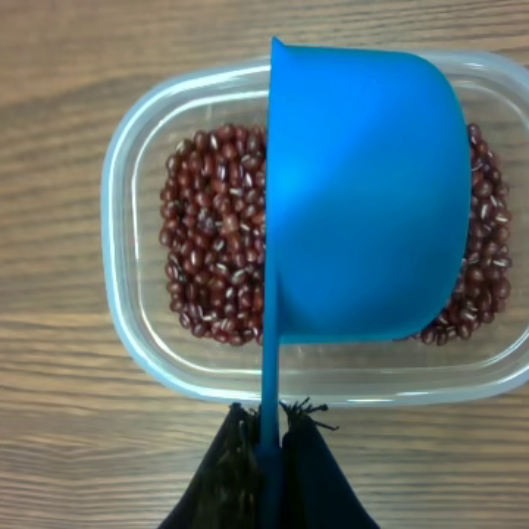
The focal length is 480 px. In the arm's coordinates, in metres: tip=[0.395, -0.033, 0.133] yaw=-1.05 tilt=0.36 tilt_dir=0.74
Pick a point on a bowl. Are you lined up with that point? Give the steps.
Bowl: pixel (372, 384)
Going straight down, the gripper lands at: (307, 310)
Error right in the image: about 0.025 m
Error up in the image: about -0.014 m
Image right, in the arm's axes = (cos(yaw), sin(yaw)) = (cos(-1.05), sin(-1.05)) = (0.498, -0.867)
Image up, in the arm's axes = (-sin(yaw), cos(yaw)) = (0.867, 0.498)
Move = error right * image right + error up * image up = 0.025 * (0.498, -0.867) + (-0.014) * (0.867, 0.498) = (0.000, -0.029) m
Goal = tip + move = (0.395, -0.033) + (0.000, -0.029) = (0.395, -0.062) m
Distance to move = sqrt(0.000^2 + (-0.029)^2) = 0.029 m
Lined up (within 0.02 m)? 0.029 >= 0.02, so no
